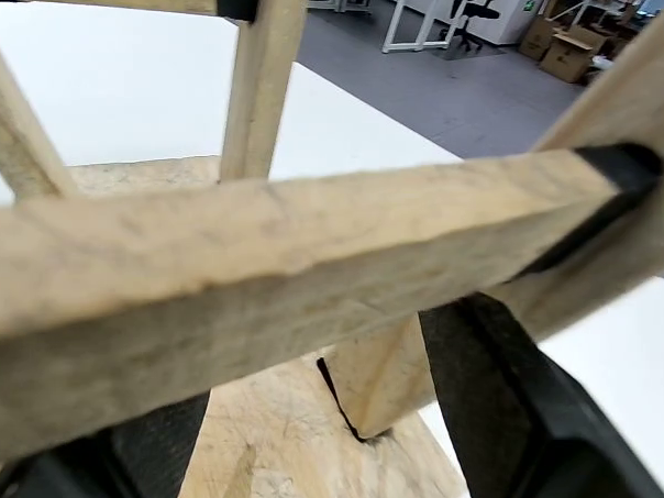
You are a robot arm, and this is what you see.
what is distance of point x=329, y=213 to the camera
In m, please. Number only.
0.043

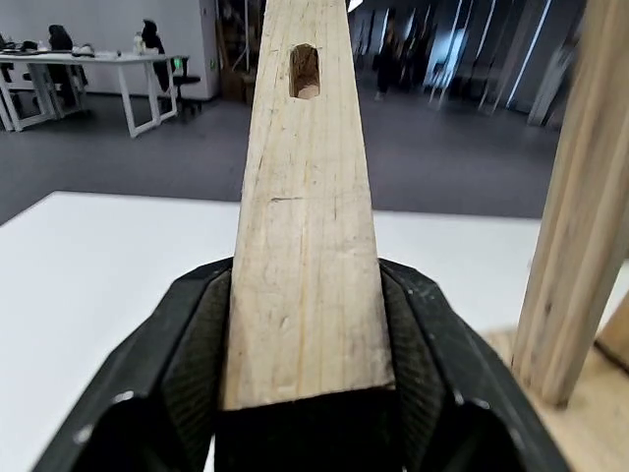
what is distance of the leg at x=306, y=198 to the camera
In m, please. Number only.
0.094

